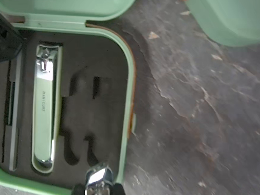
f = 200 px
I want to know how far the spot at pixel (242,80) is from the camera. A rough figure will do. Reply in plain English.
141 mm or so.
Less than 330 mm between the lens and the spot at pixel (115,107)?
Yes.
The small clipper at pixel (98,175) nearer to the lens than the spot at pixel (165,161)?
Yes.
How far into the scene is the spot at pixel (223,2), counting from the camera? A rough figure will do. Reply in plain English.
It's roughly 112 mm from the lens.
